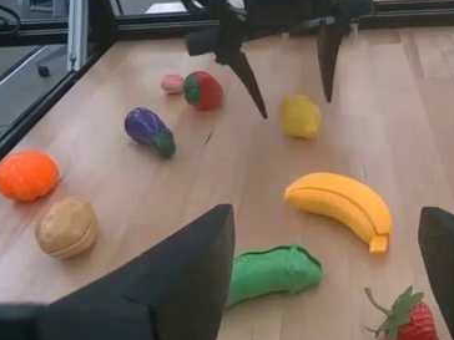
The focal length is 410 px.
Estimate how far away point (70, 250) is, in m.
0.31
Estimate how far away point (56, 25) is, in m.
0.71
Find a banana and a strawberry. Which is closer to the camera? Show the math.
Banana: at (323, 193), depth ~ 32.6 cm
Strawberry: at (407, 326), depth ~ 23.7 cm
Compare the depths: 23.7 < 32.6
Answer: strawberry
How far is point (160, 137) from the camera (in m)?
0.42
